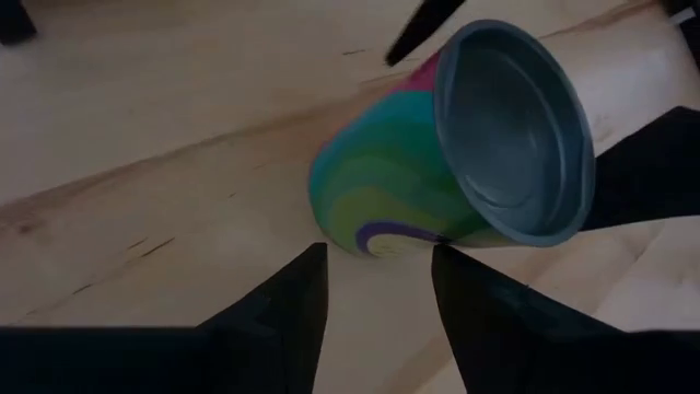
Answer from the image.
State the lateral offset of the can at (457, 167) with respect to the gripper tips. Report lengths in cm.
Right by 1.5 cm
